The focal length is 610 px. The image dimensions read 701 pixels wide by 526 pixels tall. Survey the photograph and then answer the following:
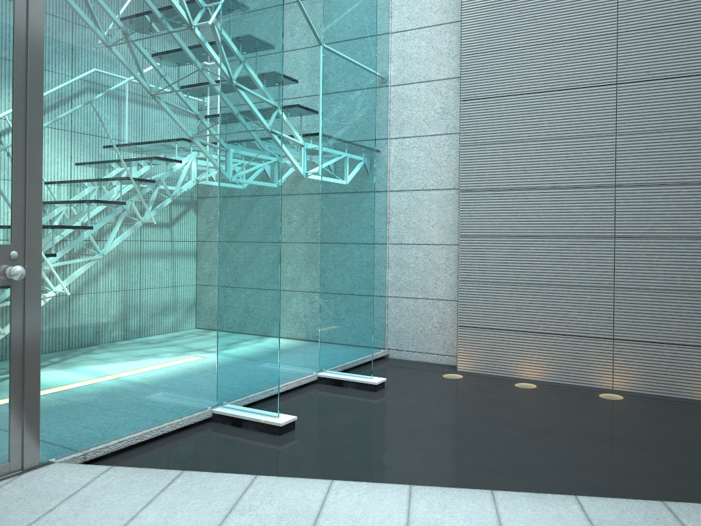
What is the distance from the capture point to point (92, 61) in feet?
7.81

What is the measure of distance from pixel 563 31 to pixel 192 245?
8.79 feet

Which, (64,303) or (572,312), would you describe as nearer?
(64,303)

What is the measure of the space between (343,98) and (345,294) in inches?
47.7

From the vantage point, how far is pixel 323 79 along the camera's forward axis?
3.83 meters

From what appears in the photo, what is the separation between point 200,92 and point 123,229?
795 millimetres

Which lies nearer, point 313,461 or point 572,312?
point 313,461

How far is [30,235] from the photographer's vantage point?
2159mm

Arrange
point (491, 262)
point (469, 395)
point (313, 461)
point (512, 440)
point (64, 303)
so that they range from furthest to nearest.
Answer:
point (491, 262), point (469, 395), point (512, 440), point (313, 461), point (64, 303)

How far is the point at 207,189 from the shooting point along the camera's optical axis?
2.94 meters

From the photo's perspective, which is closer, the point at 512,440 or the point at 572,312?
the point at 512,440

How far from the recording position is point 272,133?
2852 mm

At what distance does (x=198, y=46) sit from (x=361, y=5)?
4.09ft

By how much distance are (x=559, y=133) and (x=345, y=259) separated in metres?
1.58

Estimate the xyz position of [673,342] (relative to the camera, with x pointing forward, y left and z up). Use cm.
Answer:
(353, -188, -59)

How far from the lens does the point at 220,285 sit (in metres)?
3.01

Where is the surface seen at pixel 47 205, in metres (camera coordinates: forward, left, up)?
(2.22, 1.11, 0.13)

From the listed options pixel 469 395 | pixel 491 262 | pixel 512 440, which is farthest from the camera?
pixel 491 262

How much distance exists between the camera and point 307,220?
3.70m

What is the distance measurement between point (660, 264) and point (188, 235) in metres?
2.69

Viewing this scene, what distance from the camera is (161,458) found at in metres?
2.46

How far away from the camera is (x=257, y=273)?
114 inches

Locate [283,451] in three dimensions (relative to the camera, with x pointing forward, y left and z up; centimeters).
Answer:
(255, 28, -88)
